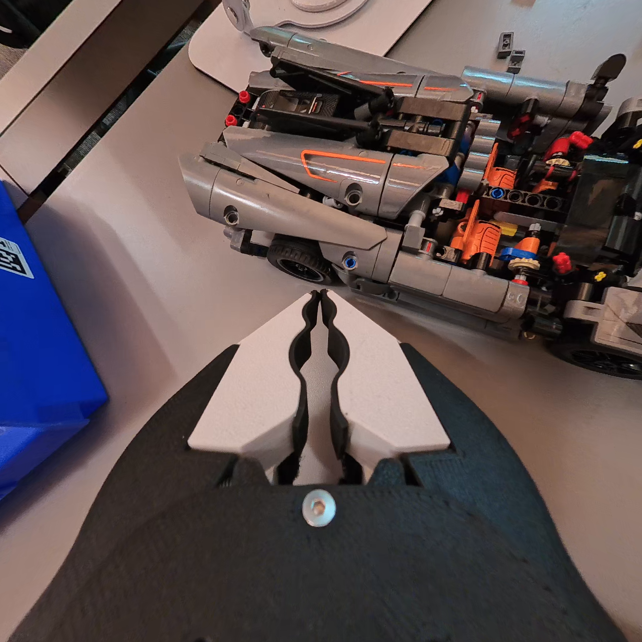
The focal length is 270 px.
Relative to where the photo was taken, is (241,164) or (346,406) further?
(241,164)

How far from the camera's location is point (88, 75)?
0.268 meters

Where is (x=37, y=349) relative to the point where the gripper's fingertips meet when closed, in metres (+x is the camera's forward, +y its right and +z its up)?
(0.019, -0.180, -0.034)

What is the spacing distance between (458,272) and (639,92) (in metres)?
0.187

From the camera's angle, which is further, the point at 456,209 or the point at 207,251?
the point at 207,251

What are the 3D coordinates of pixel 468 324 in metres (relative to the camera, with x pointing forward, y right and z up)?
(0.150, 0.082, -0.002)

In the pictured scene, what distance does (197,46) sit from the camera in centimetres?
24.1

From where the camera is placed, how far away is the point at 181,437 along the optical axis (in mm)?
65

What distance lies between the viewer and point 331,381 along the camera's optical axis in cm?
16.9

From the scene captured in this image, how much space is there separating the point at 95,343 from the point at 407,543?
25.0cm

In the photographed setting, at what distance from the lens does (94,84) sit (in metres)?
0.263

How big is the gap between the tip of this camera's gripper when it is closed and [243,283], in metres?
0.071

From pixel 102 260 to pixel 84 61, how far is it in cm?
22.7

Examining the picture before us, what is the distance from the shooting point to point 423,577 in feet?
0.135

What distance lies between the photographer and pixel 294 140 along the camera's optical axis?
0.409 feet

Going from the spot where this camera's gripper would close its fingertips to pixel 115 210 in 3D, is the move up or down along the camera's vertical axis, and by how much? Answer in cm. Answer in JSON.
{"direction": "up", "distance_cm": 7.8}

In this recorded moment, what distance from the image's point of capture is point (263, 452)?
6.6 cm

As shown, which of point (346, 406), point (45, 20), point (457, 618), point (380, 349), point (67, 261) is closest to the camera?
point (457, 618)

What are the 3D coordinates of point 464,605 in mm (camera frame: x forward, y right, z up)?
(39, 21, -41)

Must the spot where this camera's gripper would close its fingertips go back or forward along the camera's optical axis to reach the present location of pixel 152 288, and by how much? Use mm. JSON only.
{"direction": "forward", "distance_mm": 56}

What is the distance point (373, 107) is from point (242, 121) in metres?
0.072

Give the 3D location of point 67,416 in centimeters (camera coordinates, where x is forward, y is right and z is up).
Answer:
(15.7, -14.8, -5.6)

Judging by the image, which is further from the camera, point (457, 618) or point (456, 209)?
point (456, 209)

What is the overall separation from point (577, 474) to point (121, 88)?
1.488 feet

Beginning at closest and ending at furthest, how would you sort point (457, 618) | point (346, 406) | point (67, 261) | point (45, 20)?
point (457, 618)
point (346, 406)
point (67, 261)
point (45, 20)

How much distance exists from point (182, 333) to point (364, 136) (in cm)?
16.9

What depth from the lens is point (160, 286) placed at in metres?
0.206
